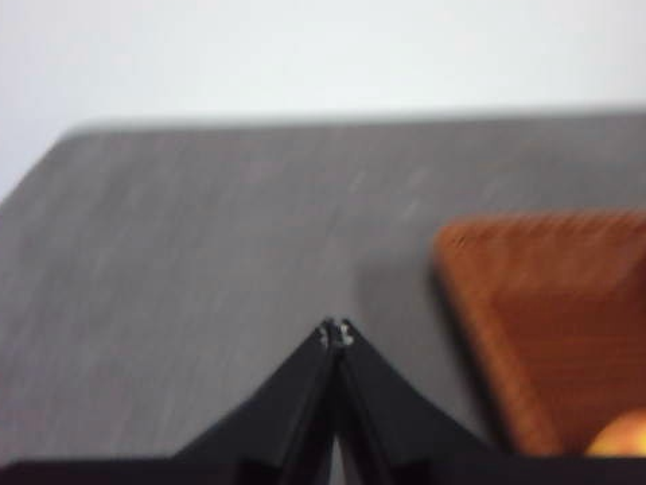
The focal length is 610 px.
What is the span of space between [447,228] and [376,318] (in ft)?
0.284

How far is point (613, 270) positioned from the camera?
0.473m

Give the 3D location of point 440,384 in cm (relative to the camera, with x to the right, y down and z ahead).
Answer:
(7.7, 9.3, 40.4)

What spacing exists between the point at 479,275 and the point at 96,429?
0.929 feet

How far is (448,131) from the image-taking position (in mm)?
768

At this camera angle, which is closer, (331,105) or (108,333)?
(108,333)

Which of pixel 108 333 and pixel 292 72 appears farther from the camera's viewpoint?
pixel 292 72

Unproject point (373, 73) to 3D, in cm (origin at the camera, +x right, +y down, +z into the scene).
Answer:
(6.6, -22.2, 79.3)

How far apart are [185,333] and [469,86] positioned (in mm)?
543

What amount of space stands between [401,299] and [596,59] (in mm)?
533

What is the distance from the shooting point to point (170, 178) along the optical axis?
67.4cm

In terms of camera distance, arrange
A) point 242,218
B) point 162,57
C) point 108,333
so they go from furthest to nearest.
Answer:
point 162,57 → point 242,218 → point 108,333

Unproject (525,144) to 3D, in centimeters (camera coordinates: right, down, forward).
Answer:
(24.2, -11.7, 72.1)

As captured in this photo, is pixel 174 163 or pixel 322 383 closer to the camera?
pixel 322 383

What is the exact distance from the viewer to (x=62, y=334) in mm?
457

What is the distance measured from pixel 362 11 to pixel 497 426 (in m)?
0.552

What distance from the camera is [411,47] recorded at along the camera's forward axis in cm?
78.0

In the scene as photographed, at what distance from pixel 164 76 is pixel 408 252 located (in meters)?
0.423

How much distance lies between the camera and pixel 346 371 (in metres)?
0.107

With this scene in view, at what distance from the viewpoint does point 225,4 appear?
732 millimetres

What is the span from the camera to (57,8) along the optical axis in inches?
28.10

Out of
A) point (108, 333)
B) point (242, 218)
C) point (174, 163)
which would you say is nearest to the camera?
point (108, 333)

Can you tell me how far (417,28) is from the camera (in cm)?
76.8
